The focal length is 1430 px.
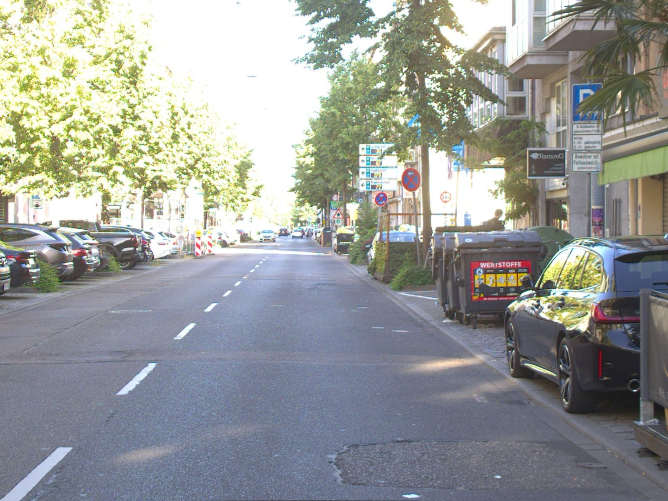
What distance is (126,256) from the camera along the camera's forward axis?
47067 mm

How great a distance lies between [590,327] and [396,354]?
22.0 ft

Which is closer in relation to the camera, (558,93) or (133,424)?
(133,424)

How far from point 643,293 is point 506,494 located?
3099 millimetres

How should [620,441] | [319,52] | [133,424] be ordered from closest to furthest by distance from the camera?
[620,441], [133,424], [319,52]

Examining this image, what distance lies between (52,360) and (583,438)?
8.02 metres

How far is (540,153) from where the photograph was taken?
41742mm

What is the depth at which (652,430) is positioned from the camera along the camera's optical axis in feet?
32.0

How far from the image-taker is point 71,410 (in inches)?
476

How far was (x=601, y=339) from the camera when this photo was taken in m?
11.1

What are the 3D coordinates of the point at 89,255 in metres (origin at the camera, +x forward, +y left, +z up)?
(38.54, 6.61, -0.14)

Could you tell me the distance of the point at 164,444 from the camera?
10184 mm

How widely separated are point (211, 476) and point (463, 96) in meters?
25.8

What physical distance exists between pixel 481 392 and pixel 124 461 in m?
5.33

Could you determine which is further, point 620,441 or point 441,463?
point 620,441

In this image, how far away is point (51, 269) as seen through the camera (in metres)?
31.1

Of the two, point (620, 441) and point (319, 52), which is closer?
point (620, 441)

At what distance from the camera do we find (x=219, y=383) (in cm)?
1418

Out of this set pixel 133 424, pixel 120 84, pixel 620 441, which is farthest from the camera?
pixel 120 84

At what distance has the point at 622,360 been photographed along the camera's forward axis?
11104mm

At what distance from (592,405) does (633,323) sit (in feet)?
2.87

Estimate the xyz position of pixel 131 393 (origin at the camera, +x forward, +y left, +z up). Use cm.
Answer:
(1322, 187, -132)

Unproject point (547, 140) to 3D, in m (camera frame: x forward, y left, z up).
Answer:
(42.15, -6.28, 3.22)
